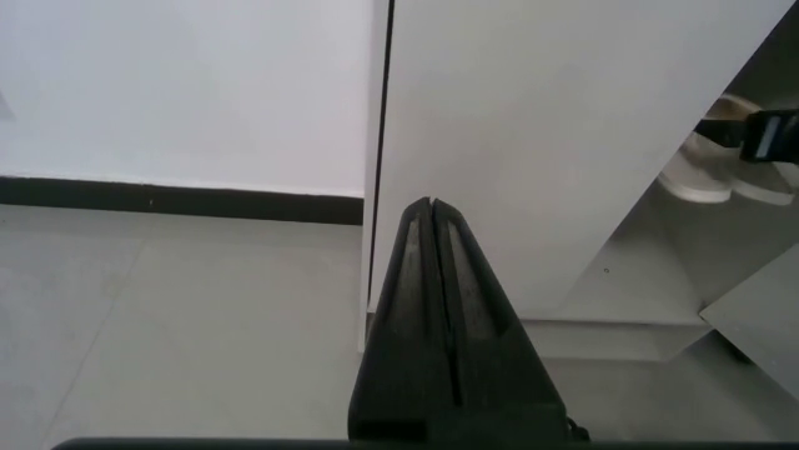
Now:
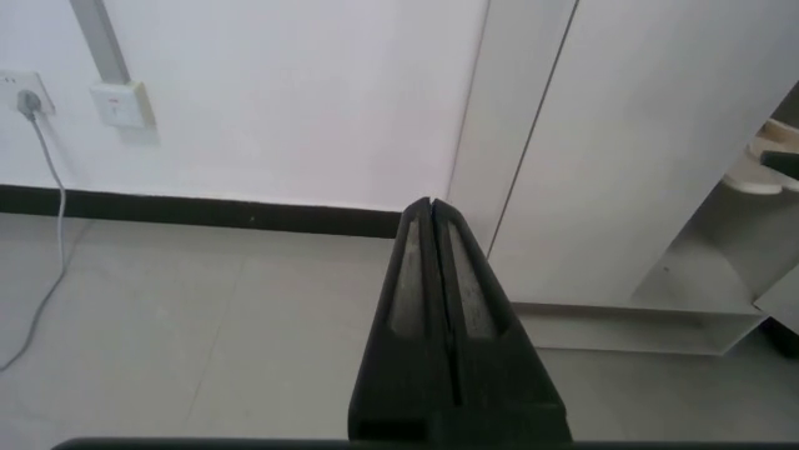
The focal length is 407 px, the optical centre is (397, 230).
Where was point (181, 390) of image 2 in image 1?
[37, 403]
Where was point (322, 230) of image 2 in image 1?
[229, 215]
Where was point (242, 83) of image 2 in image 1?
[92, 46]
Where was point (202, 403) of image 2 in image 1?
[59, 418]
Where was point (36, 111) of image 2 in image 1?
out of view
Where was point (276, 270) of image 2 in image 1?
[170, 262]
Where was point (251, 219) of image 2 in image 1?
[146, 202]
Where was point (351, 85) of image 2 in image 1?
[224, 49]
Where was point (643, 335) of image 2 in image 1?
[582, 339]
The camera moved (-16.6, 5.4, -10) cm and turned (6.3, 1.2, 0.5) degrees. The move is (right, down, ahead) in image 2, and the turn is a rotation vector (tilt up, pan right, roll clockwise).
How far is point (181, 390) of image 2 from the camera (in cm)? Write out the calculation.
In image 1: (37, 403)
Lens distortion: small
With the camera's turn undone = (37, 403) rotated by (-6.3, -1.2, -0.5) degrees = (2, 466)
Shift in x = 2 − 181 = -179 px
Pixels from centre = 2 − 397 = -395 px
Depth = (focal length × move right − pixels from centre × move ahead) ÷ shift = (407 × (-16.6) − (-395) × (-10)) ÷ (-179) = (-6756.2 − 3950) ÷ (-179) = -10706.2 ÷ (-179) = 59.8 cm
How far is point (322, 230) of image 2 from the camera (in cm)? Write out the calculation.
In image 1: (229, 215)
Lens distortion: small
With the camera's turn undone = (229, 215) rotated by (-6.3, -1.2, -0.5) degrees = (219, 261)
Shift in x = 219 − 322 = -103 px
Pixels from centre = 219 − 397 = -178 px
Depth = (focal length × move right − pixels from centre × move ahead) ÷ shift = (407 × (-16.6) − (-178) × (-10)) ÷ (-103) = (-6756.2 − 1780) ÷ (-103) = -8536.2 ÷ (-103) = 82.9 cm
